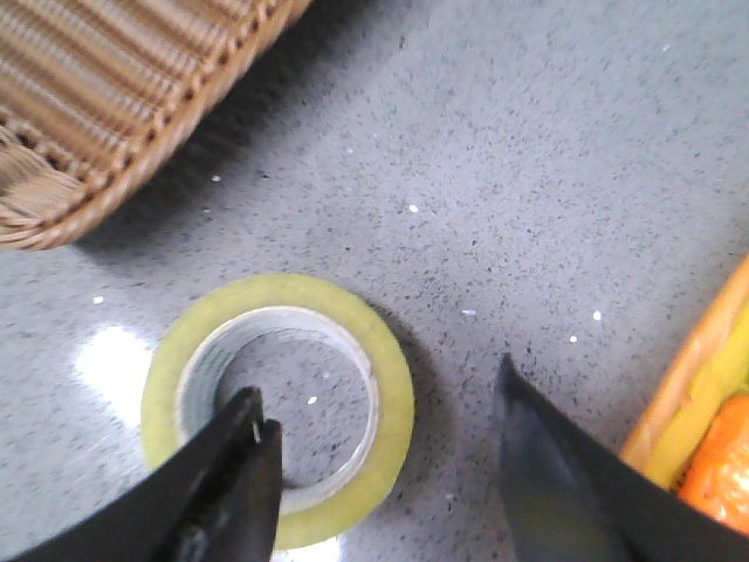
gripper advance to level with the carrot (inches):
3.8
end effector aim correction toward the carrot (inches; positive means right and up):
5.5, -3.8
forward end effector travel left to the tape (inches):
4.9
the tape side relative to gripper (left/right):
left
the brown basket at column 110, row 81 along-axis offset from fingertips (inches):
8.5
